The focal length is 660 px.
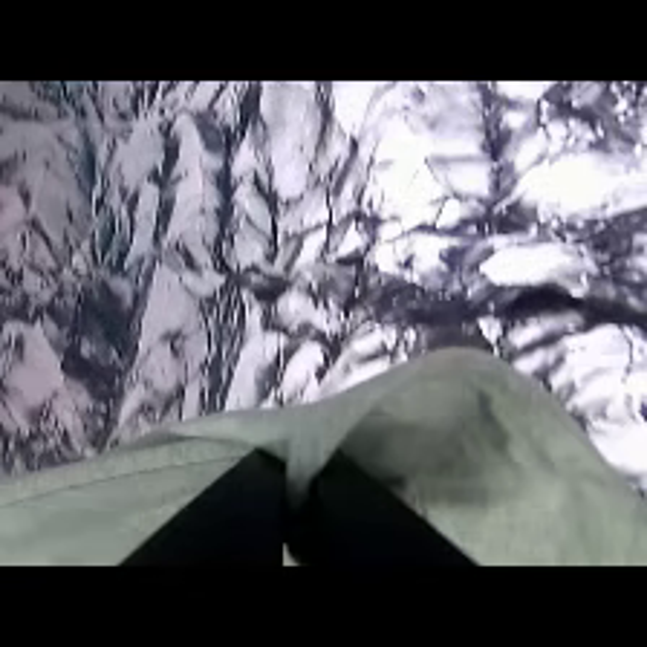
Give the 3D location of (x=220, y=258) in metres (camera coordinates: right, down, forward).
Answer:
(-0.028, -0.045, 0.297)

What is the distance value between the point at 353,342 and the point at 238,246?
68 millimetres

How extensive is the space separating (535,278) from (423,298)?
0.042m

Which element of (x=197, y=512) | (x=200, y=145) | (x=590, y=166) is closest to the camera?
(x=197, y=512)

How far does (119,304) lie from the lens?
327 mm

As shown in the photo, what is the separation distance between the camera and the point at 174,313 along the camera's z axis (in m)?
0.313

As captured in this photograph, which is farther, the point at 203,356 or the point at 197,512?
the point at 203,356

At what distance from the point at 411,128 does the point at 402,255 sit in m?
0.048

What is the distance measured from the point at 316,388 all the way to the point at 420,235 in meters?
0.078

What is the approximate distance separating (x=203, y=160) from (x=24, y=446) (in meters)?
0.189

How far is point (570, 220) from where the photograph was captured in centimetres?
23.4

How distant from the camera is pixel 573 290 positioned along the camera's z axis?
23.5cm

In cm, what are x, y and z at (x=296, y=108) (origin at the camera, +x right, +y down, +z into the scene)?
(0.6, -10.4, 27.4)

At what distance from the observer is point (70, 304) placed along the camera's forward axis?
341 mm

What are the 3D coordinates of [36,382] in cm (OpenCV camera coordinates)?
(-13.3, 1.3, 35.9)

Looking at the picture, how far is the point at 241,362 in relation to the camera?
0.300 meters

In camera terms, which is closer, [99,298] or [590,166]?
[590,166]

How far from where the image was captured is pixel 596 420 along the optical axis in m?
0.237

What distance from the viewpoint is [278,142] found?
278 mm

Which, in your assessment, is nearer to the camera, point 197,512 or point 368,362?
point 197,512

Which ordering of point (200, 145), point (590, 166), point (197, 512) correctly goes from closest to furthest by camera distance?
point (197, 512) < point (590, 166) < point (200, 145)

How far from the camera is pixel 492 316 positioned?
250 millimetres

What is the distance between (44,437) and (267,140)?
0.655 ft
